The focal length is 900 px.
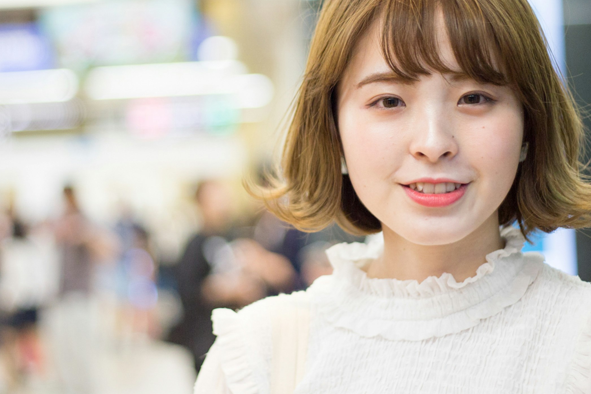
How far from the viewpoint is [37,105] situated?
12.4 metres

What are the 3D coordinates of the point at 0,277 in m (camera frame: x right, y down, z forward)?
(-3.19, 0.86, 9.75)

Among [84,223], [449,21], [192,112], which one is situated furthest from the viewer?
[192,112]

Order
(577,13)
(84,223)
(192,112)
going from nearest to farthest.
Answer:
1. (577,13)
2. (84,223)
3. (192,112)

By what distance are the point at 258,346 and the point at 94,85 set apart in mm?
10438

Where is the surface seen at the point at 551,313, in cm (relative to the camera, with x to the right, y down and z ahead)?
(30, 14, 107)

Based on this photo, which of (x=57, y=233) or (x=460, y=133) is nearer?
(x=460, y=133)

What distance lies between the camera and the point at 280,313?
1184 mm

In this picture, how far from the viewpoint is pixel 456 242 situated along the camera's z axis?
1123mm

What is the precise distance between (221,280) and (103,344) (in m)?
8.54

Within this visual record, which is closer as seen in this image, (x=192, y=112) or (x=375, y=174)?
(x=375, y=174)

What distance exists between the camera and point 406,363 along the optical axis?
1092 millimetres

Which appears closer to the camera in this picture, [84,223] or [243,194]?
[84,223]

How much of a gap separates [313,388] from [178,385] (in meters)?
8.17

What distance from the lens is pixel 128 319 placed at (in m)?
12.4

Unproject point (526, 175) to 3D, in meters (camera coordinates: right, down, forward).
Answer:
(0.30, -0.03, 1.16)

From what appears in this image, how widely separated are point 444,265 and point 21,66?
470 centimetres

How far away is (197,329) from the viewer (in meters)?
4.92

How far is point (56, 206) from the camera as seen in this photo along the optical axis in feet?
56.8

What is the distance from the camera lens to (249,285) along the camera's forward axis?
16.0ft

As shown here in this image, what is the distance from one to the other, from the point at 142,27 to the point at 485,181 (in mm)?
5720

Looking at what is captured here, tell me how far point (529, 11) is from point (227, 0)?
7.44 meters

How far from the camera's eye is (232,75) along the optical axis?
34.7ft
